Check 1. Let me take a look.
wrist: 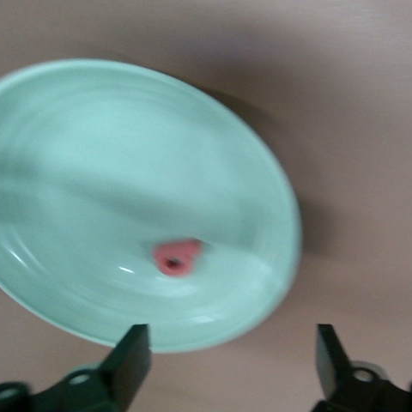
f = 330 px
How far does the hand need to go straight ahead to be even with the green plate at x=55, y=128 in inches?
Approx. 1.1 inches
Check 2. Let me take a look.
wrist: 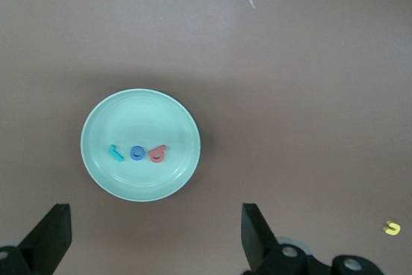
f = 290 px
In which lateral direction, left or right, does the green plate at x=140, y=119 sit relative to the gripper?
Left
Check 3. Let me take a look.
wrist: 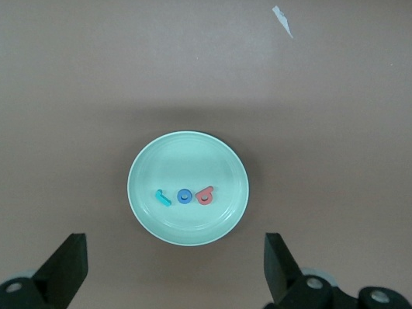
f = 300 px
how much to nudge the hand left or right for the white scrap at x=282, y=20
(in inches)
Right 5.6 inches
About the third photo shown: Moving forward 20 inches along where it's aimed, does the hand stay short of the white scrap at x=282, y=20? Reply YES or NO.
NO
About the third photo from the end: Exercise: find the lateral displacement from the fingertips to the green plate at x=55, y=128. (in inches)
Left 3.9 inches
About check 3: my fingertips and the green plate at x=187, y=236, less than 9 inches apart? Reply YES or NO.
NO
